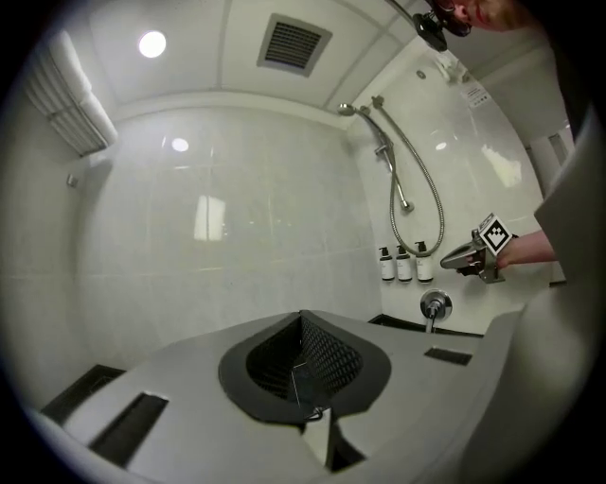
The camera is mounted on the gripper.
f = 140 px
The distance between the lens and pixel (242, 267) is 48.0 cm.
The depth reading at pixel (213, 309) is 42.0 cm.
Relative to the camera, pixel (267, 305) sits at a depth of 49.2 cm.
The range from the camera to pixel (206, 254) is 44.0 cm.
